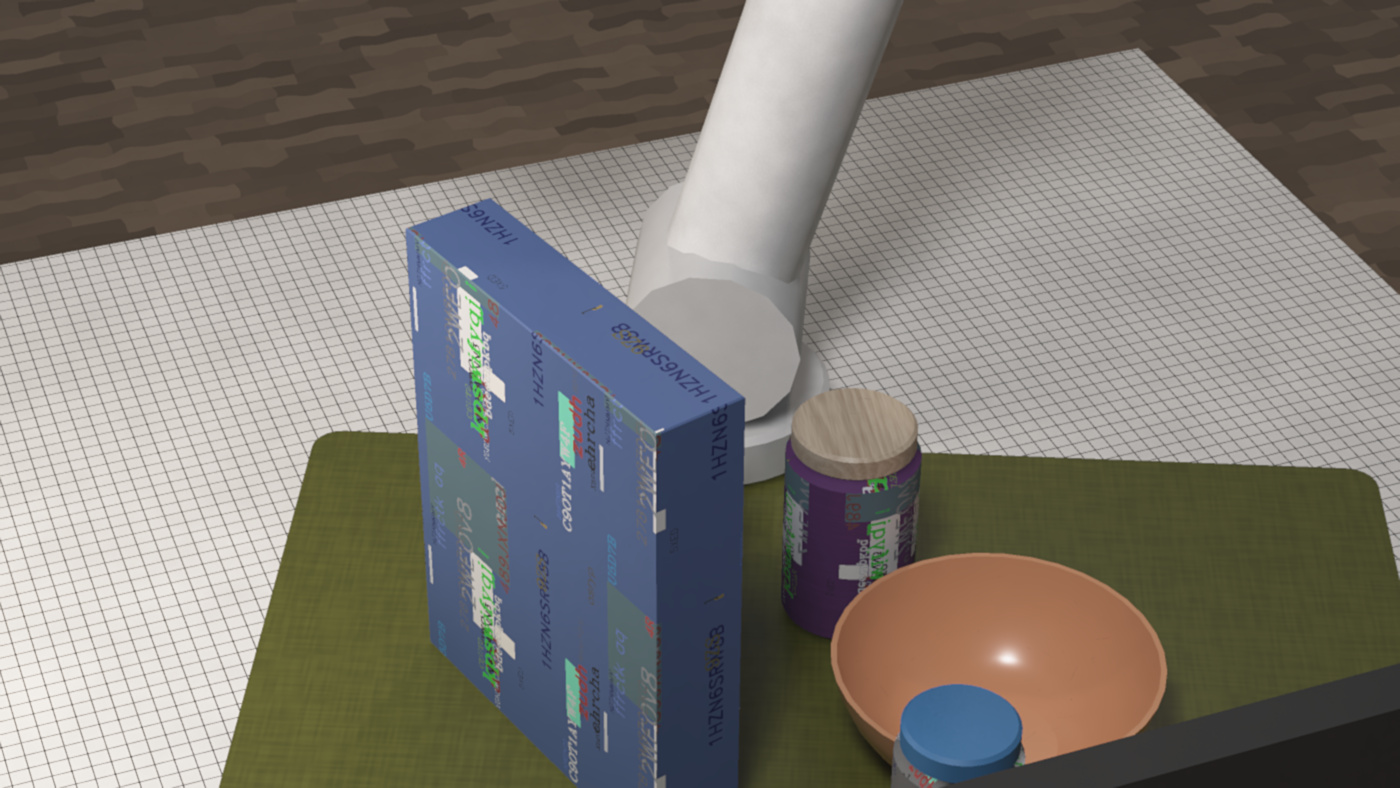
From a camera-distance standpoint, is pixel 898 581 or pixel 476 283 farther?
pixel 898 581

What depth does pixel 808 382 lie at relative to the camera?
68.82 inches

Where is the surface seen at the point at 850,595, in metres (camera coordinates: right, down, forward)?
(0.082, 0.110, 1.579)

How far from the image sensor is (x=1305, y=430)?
177.1cm

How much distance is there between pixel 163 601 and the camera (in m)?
1.63

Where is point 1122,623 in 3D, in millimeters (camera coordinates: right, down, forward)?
(224, 122, 1539)

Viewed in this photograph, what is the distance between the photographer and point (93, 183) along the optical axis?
3656 mm

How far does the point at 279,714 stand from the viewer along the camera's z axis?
1554 millimetres

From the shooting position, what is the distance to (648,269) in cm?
168.2

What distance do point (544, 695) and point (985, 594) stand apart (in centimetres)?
25.0

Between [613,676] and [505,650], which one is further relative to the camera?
[505,650]

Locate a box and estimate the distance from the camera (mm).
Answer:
(576, 508), 1397 mm

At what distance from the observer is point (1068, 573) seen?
155.8 cm

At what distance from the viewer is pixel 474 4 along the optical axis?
405.3cm

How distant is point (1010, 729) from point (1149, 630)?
0.18 metres

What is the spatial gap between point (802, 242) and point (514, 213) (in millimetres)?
358

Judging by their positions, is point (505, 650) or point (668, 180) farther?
point (668, 180)

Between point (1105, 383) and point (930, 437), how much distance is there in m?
0.13
